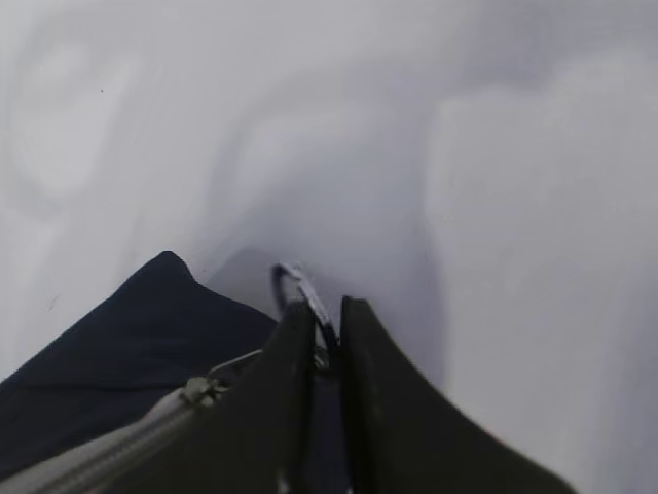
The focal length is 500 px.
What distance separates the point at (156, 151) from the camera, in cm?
27.5 centimetres
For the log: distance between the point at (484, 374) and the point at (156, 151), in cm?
20.0 centimetres
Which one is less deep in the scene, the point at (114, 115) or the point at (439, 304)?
the point at (439, 304)
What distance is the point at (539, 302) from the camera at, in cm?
21.1 centimetres
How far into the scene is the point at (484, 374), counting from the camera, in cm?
21.7 centimetres
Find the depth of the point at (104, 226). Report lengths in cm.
28.4 centimetres
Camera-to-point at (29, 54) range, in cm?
30.1 centimetres
